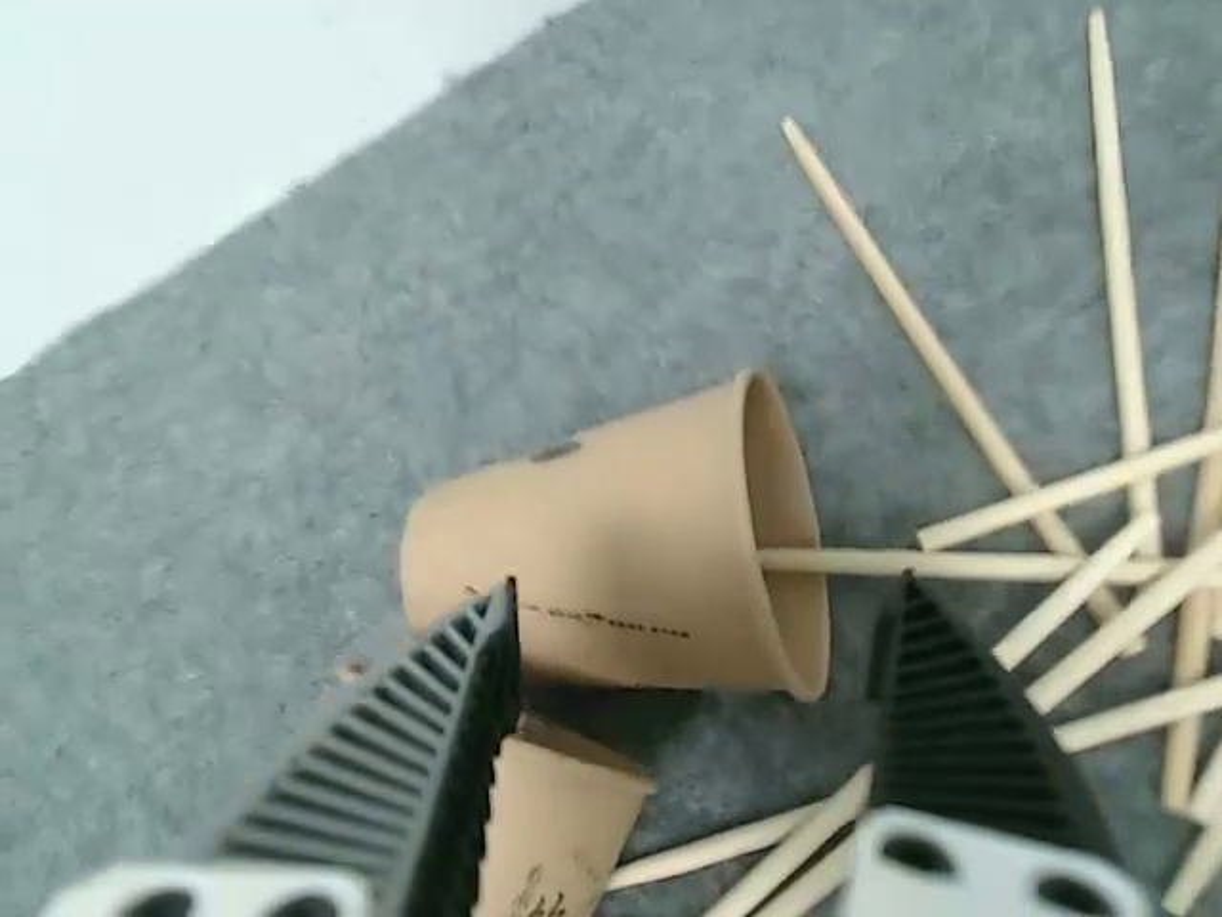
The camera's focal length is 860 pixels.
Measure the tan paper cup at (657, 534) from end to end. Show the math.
Actual span ≈ 10.0 cm
Endpoints: (405, 534), (818, 534)
Apparent span = 818 - 405 = 413 px
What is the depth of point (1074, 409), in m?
0.214
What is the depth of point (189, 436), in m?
0.303
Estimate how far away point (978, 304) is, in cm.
23.5
